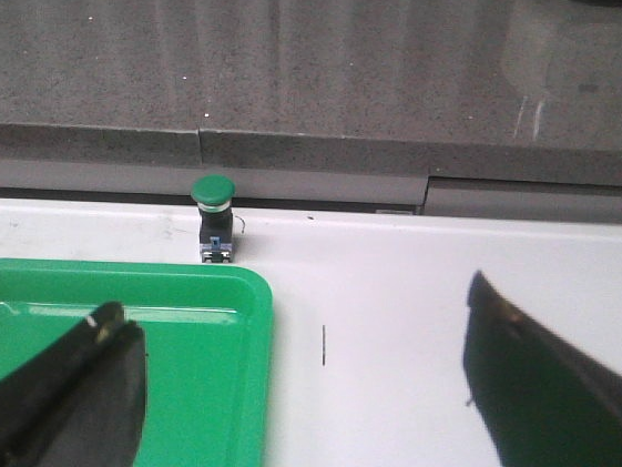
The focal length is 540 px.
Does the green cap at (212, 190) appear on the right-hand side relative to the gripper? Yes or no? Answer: No
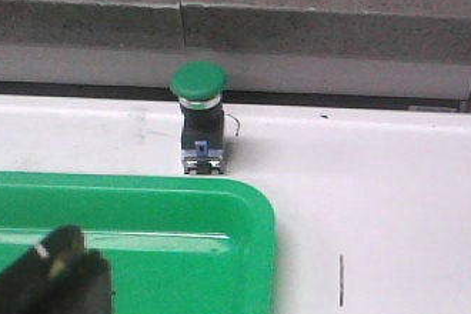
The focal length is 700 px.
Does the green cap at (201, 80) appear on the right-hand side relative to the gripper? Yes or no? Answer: No
